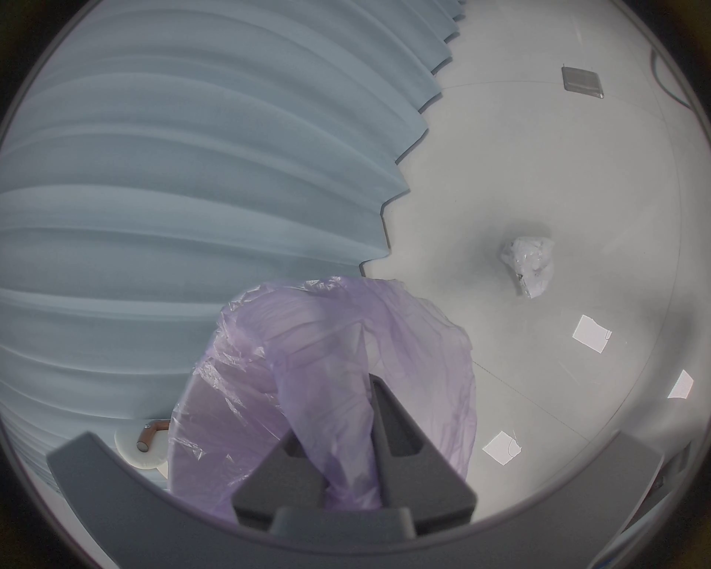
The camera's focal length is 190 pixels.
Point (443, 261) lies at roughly 48 centimetres from the camera.
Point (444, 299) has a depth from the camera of 47 centimetres.
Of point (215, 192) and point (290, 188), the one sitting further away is point (290, 188).
